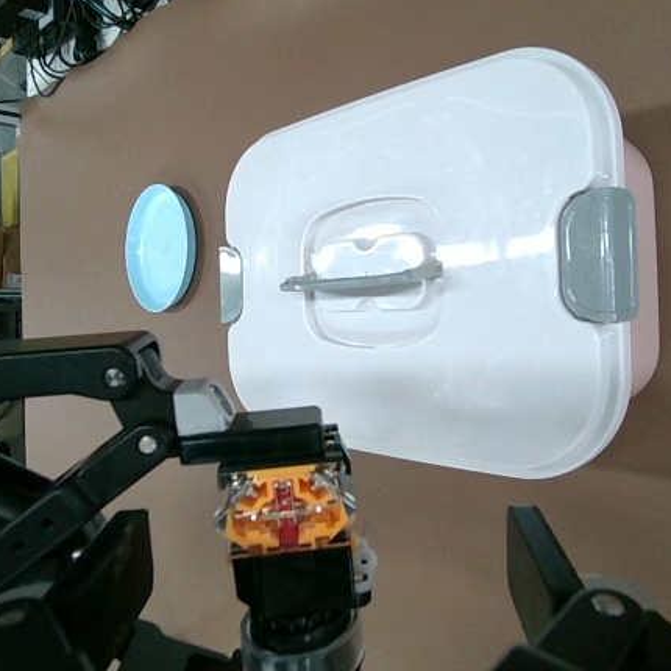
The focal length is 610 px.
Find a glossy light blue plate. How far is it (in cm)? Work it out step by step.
Position in the image: (163, 241)
Edges: (161, 184), (161, 311)
Apparent size = 311 - 184 = 127 px
True size: about 18.0 cm
Depth = focal length * true size / apparent size = 610 * 18.0 / 127 = 86.5 cm
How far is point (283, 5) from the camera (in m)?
0.699
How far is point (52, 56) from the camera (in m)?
1.123
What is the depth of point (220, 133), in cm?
78.5
